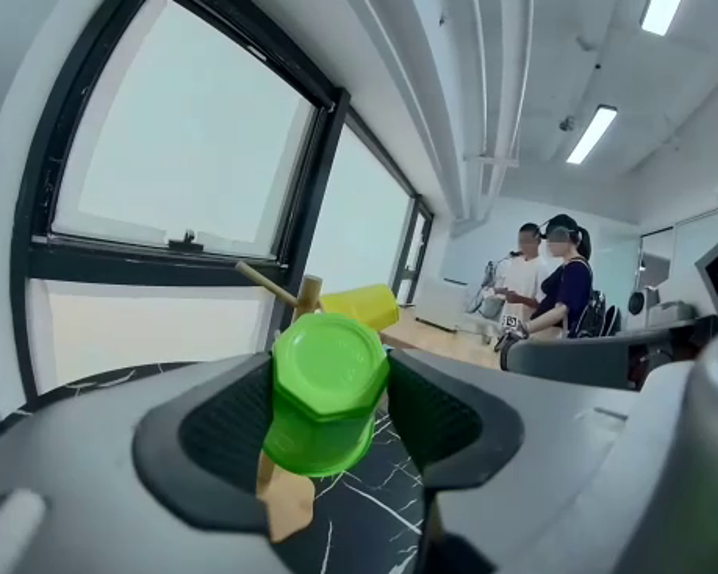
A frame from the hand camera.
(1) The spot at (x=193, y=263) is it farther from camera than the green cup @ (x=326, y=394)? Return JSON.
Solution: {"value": true}
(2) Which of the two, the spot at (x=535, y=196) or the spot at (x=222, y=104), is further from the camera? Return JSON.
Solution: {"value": "spot at (x=535, y=196)"}
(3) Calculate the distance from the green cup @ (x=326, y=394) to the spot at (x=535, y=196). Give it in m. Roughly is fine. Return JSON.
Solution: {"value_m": 4.78}
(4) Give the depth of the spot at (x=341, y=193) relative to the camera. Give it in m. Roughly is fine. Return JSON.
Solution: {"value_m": 1.25}
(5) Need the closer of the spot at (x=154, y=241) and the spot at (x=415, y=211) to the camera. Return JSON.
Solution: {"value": "spot at (x=154, y=241)"}
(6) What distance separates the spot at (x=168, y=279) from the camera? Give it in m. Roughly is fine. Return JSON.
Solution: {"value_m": 0.56}
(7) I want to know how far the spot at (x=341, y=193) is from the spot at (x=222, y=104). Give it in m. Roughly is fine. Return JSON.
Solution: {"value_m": 0.80}
